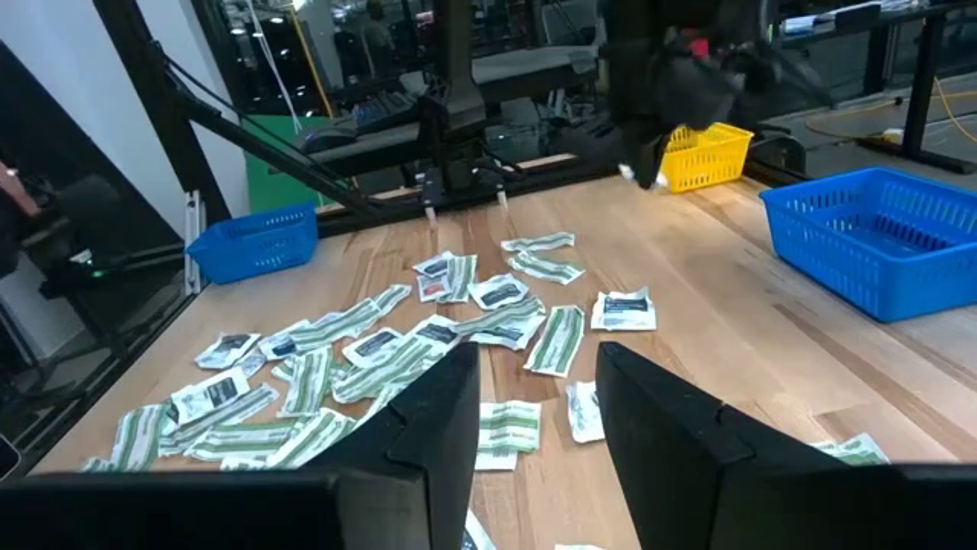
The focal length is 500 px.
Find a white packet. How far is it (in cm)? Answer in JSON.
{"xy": [622, 307], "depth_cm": 41.3}
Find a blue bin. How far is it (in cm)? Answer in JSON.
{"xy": [873, 228], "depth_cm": 42.9}
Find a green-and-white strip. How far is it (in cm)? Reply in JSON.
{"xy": [554, 352], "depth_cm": 37.7}
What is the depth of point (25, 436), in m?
0.395
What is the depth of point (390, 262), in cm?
60.1
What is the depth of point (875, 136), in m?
3.036
